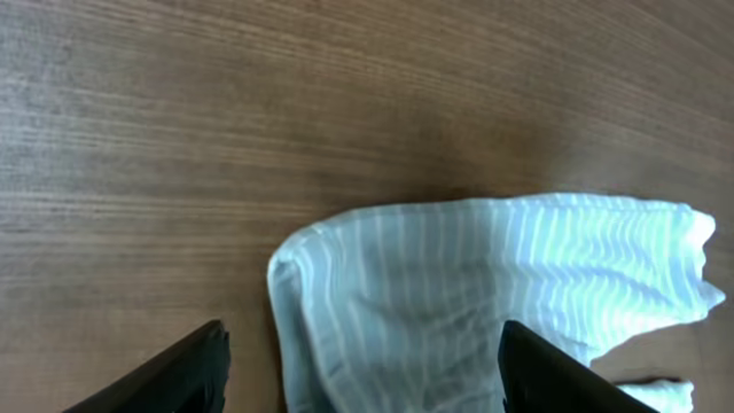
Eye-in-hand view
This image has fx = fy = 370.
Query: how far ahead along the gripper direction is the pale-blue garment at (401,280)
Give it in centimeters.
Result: 7.4 cm
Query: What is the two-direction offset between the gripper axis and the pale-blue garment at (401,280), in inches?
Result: Right 0.7 in and down 1.5 in
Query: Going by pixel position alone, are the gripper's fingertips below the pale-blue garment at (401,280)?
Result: Yes
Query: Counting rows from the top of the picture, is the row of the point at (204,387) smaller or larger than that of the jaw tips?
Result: Larger
